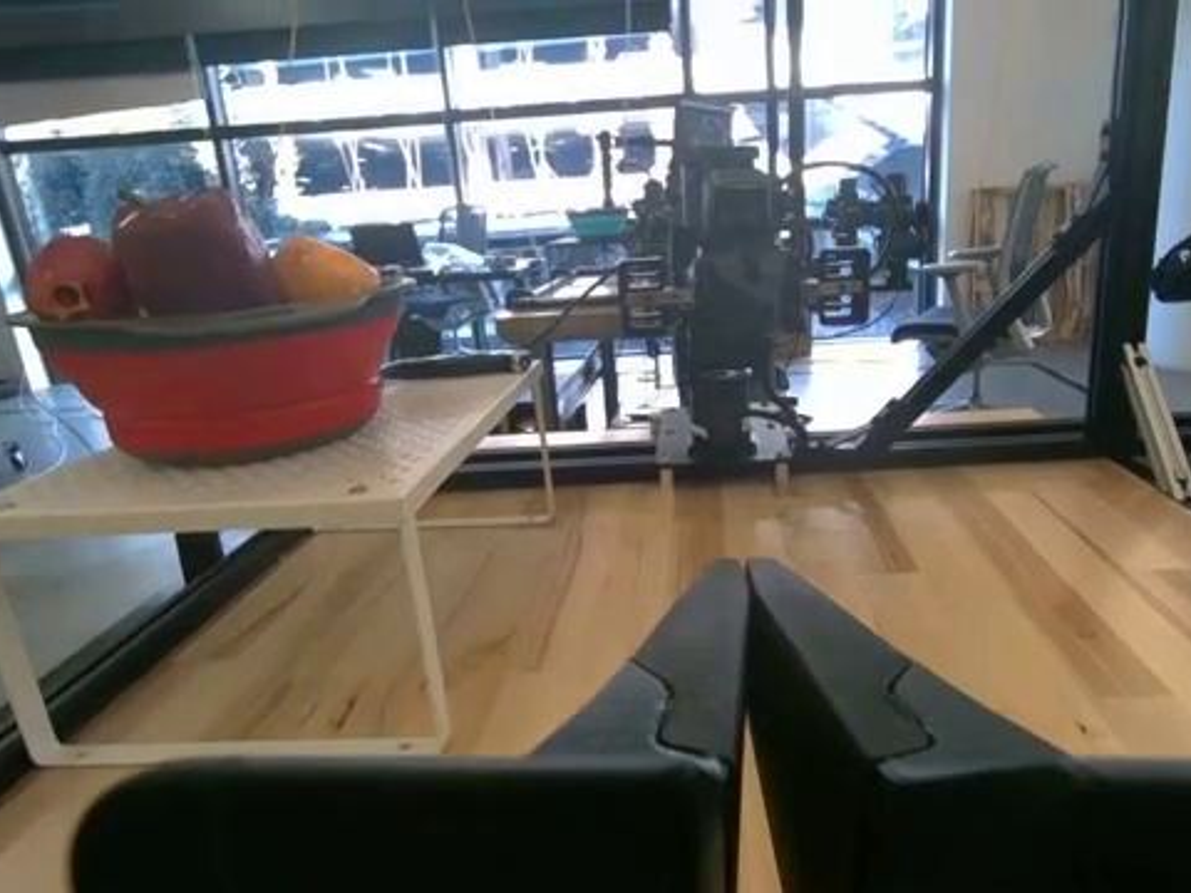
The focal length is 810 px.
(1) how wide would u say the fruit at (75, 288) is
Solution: 0.046 m
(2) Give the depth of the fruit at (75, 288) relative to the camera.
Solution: 0.380 m
